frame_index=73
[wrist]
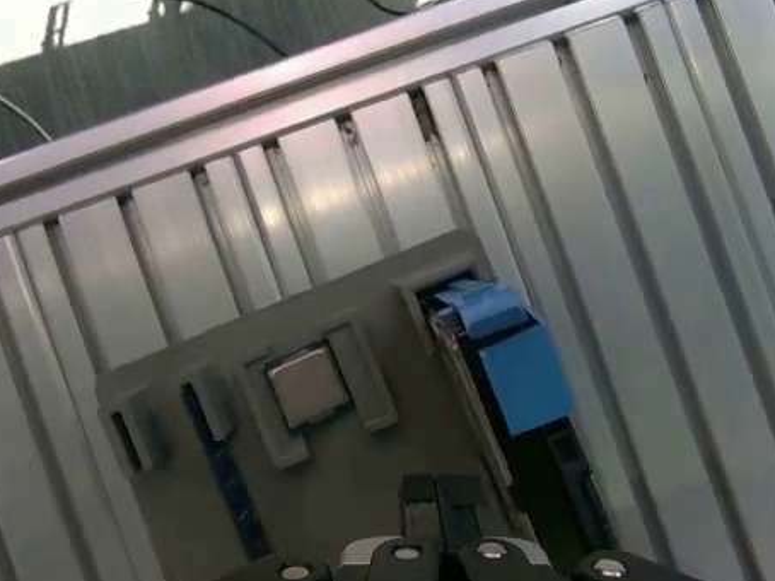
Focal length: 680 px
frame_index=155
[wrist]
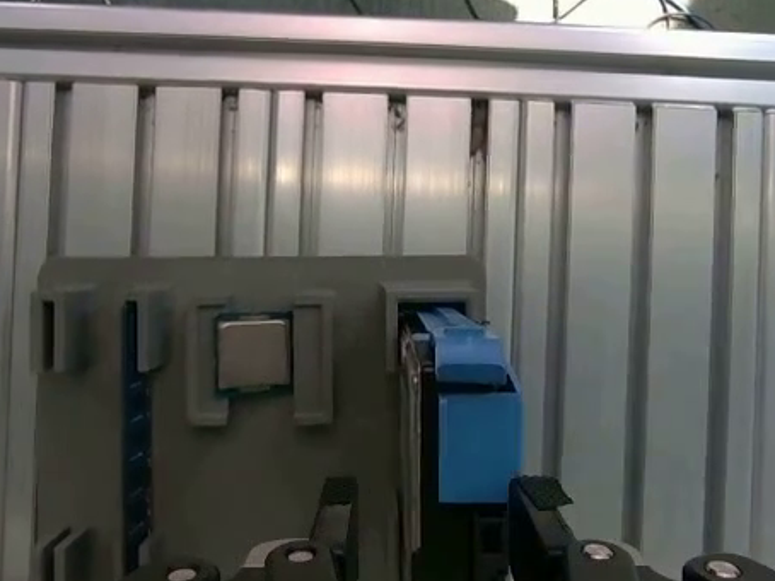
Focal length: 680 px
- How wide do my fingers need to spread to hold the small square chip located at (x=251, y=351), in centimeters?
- 3.2 cm
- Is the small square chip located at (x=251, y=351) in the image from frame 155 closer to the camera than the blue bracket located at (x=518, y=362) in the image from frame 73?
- no
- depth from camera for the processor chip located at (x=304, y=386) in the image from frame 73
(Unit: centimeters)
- 32.7 cm
